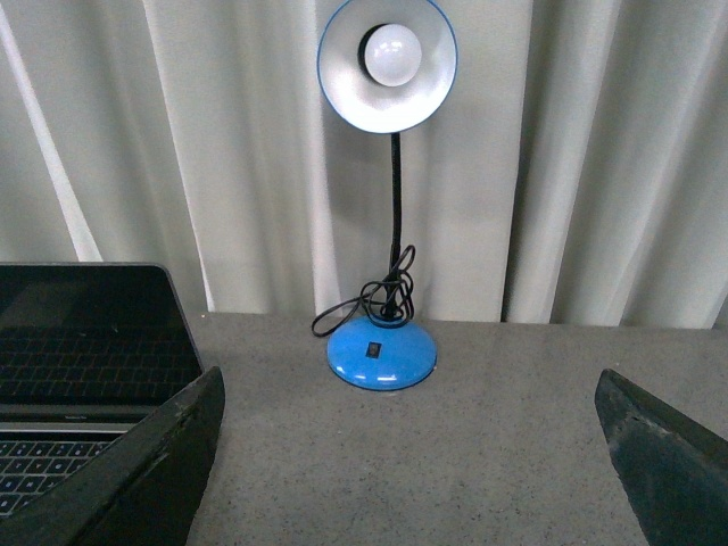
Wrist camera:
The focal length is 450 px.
(1) How far is the spot at pixel (698,275) from where the picture was taken in centimeters? Tell me briefly.
Solution: Maybe 60.2 cm.
(2) How far is the spot at pixel (659,190) from where the picture was taken in centimeters? Tell me briefly.
Solution: Maybe 53.7 cm.
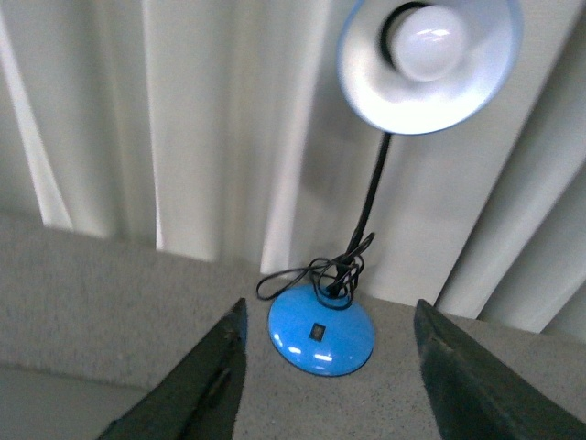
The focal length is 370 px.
(3) How far is the spot at pixel (291,211) from where the picture was taken in centimeters? Tell me briefly.
Solution: Maybe 46.6 cm.
(4) How far is the spot at pixel (166,216) from where the picture was taken in centimeters? Tell me briefly.
Solution: Maybe 50.2 cm.
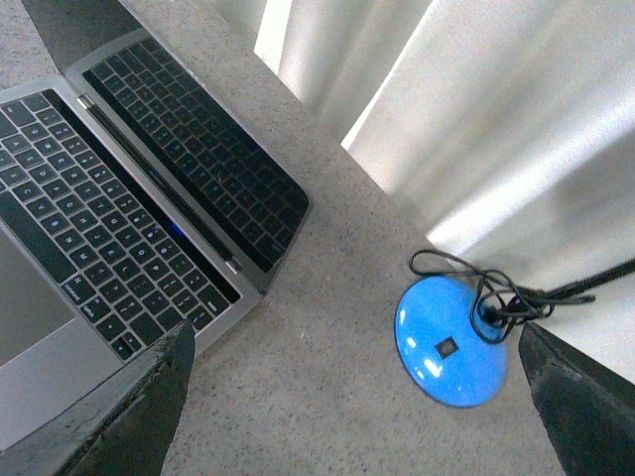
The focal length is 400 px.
(5) How far is the spot at pixel (333,154) from where the picture was taken in centimeters? Tell me briefly.
Solution: Maybe 48.9 cm.
(6) How far is the spot at pixel (53,204) from where the picture was taken in centimeters? Tell me briefly.
Solution: Maybe 33.1 cm.
